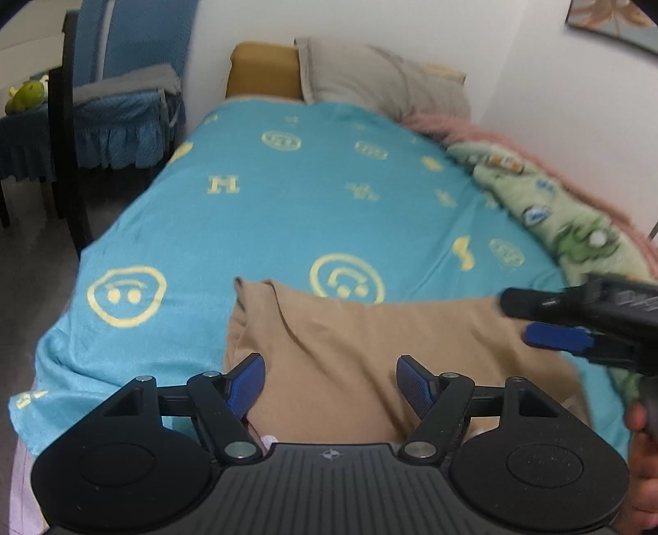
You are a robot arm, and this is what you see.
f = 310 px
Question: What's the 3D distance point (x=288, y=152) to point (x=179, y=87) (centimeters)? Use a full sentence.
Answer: Going straight from point (x=288, y=152) to point (x=179, y=87) covers 68.4 centimeters.

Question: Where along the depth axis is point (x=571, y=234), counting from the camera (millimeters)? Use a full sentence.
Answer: The range from the camera to point (x=571, y=234) is 489 millimeters.

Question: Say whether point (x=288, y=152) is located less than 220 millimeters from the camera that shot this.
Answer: No

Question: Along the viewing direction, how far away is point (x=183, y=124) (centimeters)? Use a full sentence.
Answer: The z-distance from the camera to point (x=183, y=124) is 107.5 centimeters.

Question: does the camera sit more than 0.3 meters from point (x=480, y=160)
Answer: Yes

